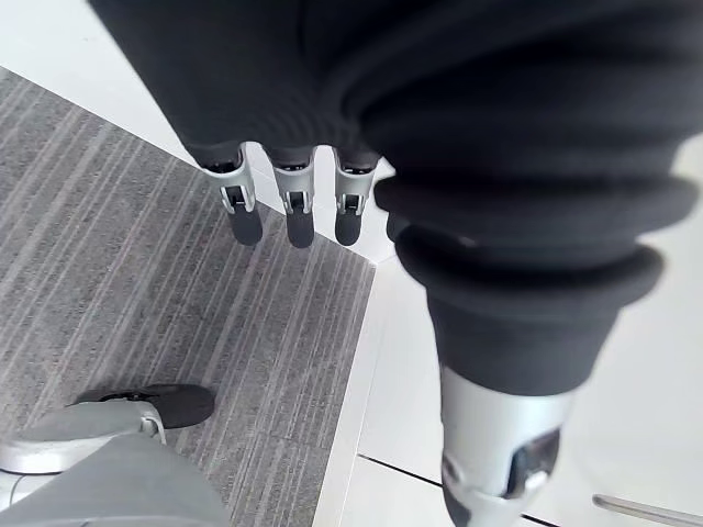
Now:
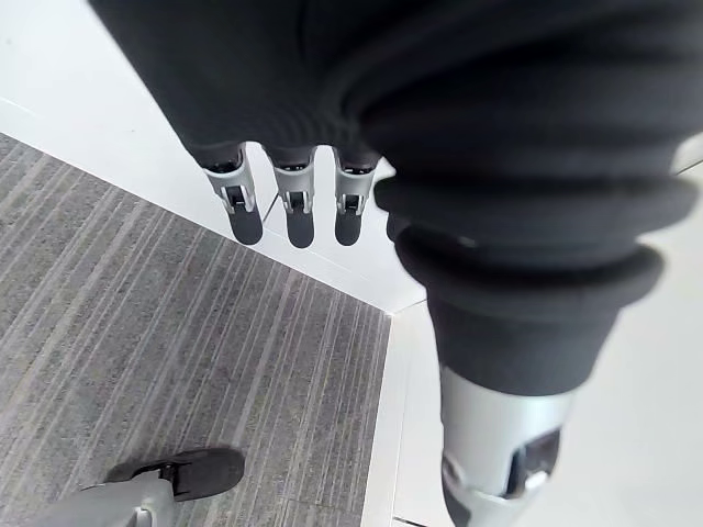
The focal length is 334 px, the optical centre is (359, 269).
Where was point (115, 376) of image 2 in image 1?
[83, 305]
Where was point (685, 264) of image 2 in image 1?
hidden
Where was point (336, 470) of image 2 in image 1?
[308, 409]
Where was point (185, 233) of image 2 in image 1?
[154, 162]
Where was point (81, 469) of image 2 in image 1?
[50, 392]
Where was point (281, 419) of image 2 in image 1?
[255, 359]
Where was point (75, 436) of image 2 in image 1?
[43, 361]
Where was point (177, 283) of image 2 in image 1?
[147, 216]
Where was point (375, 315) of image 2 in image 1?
[358, 264]
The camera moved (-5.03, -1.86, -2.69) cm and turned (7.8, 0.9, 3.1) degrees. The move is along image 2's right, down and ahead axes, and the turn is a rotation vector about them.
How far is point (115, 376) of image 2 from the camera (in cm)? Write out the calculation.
Match in image 1: (83, 305)
Lens distortion: small
With the camera's turn undone = (83, 305) rotated by (-7.8, -0.9, -3.1) degrees = (70, 369)
Shift in x = 70 - 115 = -45 px
Pixels from centre = 70 - 359 = -289 px
Depth = (focal length * move right - pixels from centre * move ahead) / shift = (334 * (-5.03) - (-289) * (-2.69)) / (-45) = (-1680.02 - 777.41) / (-45) = -2457.43 / (-45) = 54.6 cm
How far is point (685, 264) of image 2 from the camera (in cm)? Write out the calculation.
Match in image 1: hidden, so can't triangulate
Depth by eye ~ 36.7 cm
